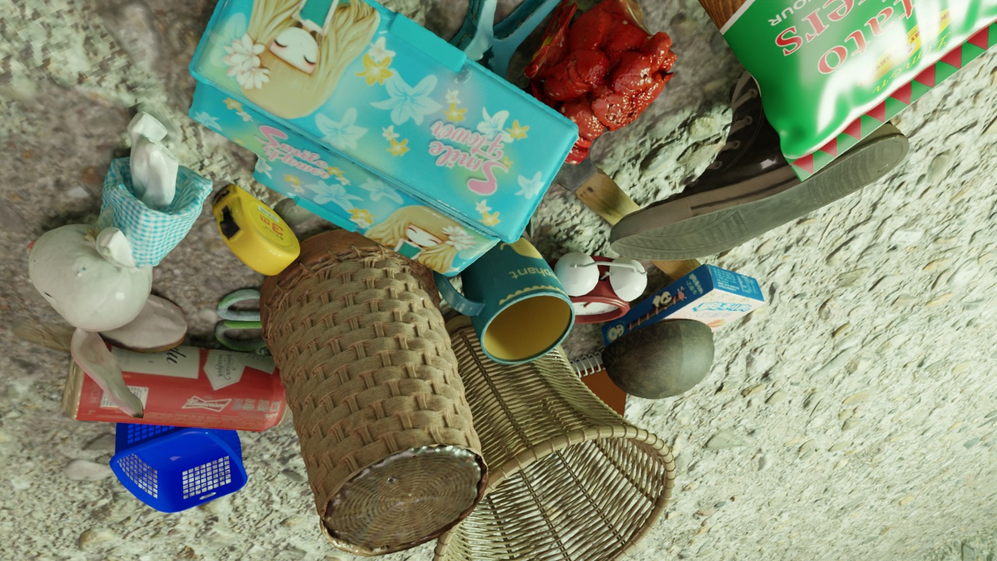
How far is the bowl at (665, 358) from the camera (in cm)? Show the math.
Edge pixels: (606, 373), (713, 339)
Physical size ~ 11.9 cm
Size in pixels = sqrt((713 - 606)**2 + (373 - 339)**2) = 112 px
Focal length ~ 710 px
Distance from the camera = focal length * physical size / size in pixels = 710 * 11.9 / 112 = 75.4 cm
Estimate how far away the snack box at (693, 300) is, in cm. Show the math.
Edge pixels: (605, 345), (755, 279)
Physical size ~ 17.6 cm
Size in pixels = sqrt((755 - 605)**2 + (345 - 279)**2) = 164 px
Distance from the camera = focal length * physical size / size in pixels = 710 * 17.6 / 164 = 76.2 cm
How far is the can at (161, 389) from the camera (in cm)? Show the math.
Edge pixels: (67, 379), (285, 392)
Physical size ~ 18.1 cm
Size in pixels = sqrt((285 - 67)**2 + (392 - 379)**2) = 218 px
Distance from the camera = focal length * physical size / size in pixels = 710 * 18.1 / 218 = 58.9 cm
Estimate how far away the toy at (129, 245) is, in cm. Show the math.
Edge pixels: (211, 181), (71, 356)
Physical size ~ 15.0 cm
Size in pixels = sqrt((211 - 71)**2 + (356 - 181)**2) = 224 px
Distance from the camera = focal length * physical size / size in pixels = 710 * 15.0 / 224 = 47.5 cm
